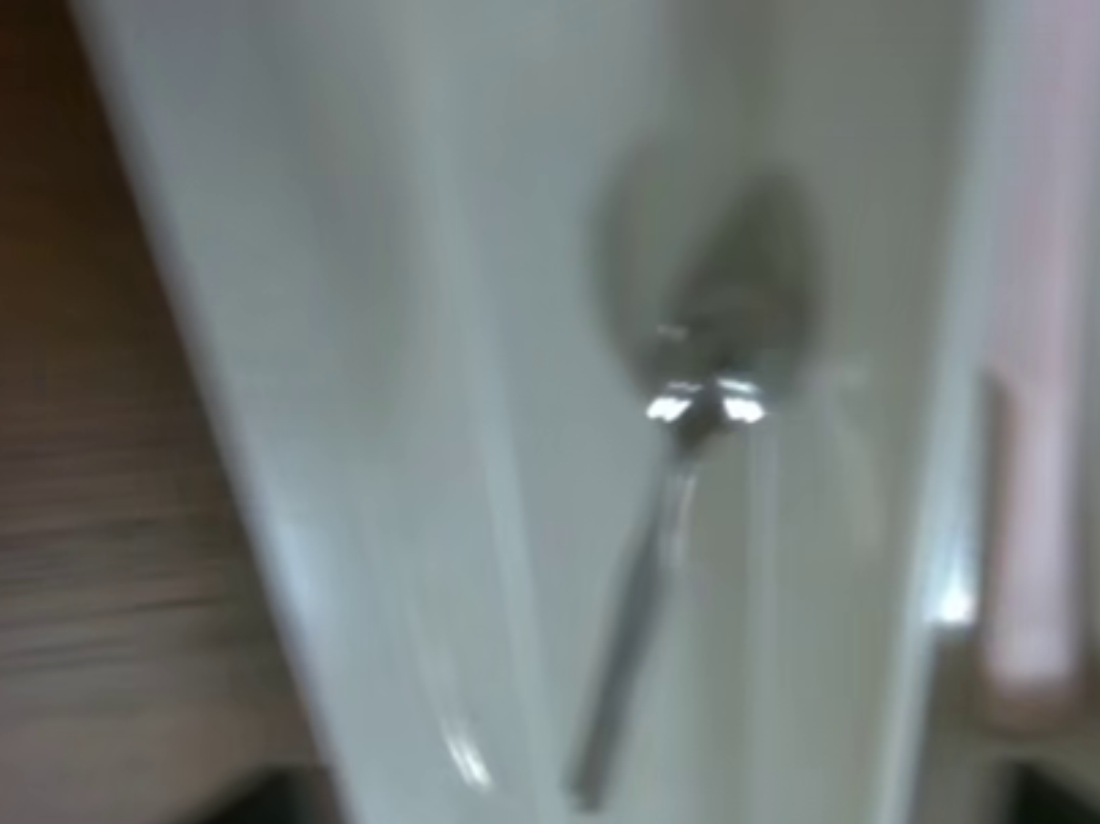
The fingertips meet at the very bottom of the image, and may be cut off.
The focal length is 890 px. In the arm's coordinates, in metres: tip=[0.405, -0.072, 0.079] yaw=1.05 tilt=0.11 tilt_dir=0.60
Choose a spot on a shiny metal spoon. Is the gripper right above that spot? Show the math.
Shiny metal spoon: pixel (721, 356)
Spot straight below the gripper: (612, 447)
Error right in the image ≈ 0.020 m
Error up in the image ≈ 0.020 m
Image right, in the arm's axes = (cos(yaw), sin(yaw)) = (cos(1.05), sin(1.05)) = (0.498, 0.867)
Image up, in the arm's axes = (-sin(yaw), cos(yaw)) = (-0.867, 0.498)
Move = error right × image right + error up × image up = 0.020 × (0.498, 0.867) + 0.020 × (-0.867, 0.498) = (-0.007, 0.027) m
New position = tip + move = (0.405, -0.072) + (-0.007, 0.027) = (0.398, -0.045) m
Distance to move = √((-0.007)² + 0.027²) = 0.028 m
Lined up (within 0.02 m)? 0.028 ≥ 0.02, so no
